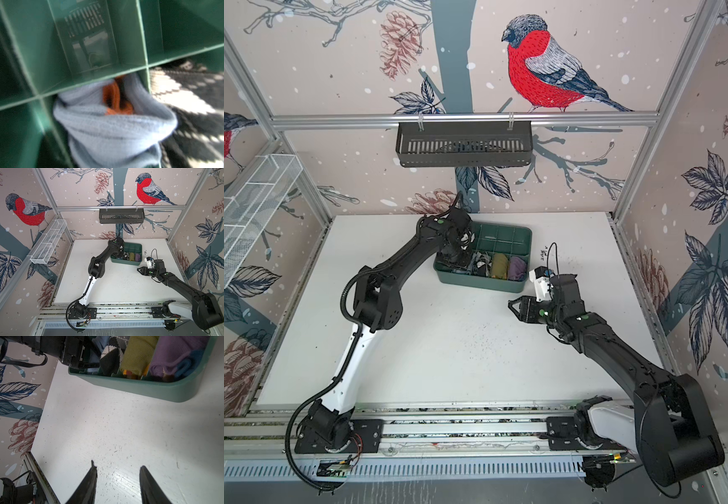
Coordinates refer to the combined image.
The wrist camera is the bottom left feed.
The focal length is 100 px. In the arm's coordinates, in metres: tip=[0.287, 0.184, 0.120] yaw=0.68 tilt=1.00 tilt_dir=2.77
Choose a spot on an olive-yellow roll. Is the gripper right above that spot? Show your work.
Olive-yellow roll: at (139, 349)
Going straight down, the gripper lands at: (154, 462)
Error right in the picture ≈ 0.024 m (measured parallel to the ground, though from here the point appears left of the landing spot)
Error up in the picture ≈ 0.155 m
Picture right, in the arm's axes = (cos(yaw), sin(yaw)) = (cos(0.68), sin(0.68)) = (0.778, 0.629)
Picture up, in the arm's axes = (-sin(yaw), cos(yaw)) = (-0.629, 0.778)
Move = error right × picture right + error up × picture up = 0.024 × (0.778, 0.629) + 0.155 × (-0.629, 0.778) = (-0.079, 0.136) m
New position = tip + move = (0.287, 0.184) + (-0.079, 0.136) = (0.208, 0.320) m
Distance to move = √((-0.079)² + 0.136²) = 0.157 m
Lined up (within 0.02 m)? 0.157 ≥ 0.02, so no
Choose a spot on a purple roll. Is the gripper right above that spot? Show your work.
Purple roll: at (176, 349)
Going straight down, the gripper lands at: (154, 462)
Error right in the picture ≈ 0.069 m
Error up in the picture ≈ 0.125 m
Picture right, in the arm's axes = (cos(yaw), sin(yaw)) = (cos(0.68), sin(0.68)) = (0.778, 0.629)
Picture up, in the arm's axes = (-sin(yaw), cos(yaw)) = (-0.629, 0.778)
Move = error right × picture right + error up × picture up = 0.069 × (0.778, 0.629) + 0.125 × (-0.629, 0.778) = (-0.025, 0.141) m
New position = tip + move = (0.287, 0.184) + (-0.025, 0.141) = (0.262, 0.325) m
Distance to move = √((-0.025)² + 0.141²) = 0.143 m
Lined up (within 0.02 m)? 0.143 ≥ 0.02, so no
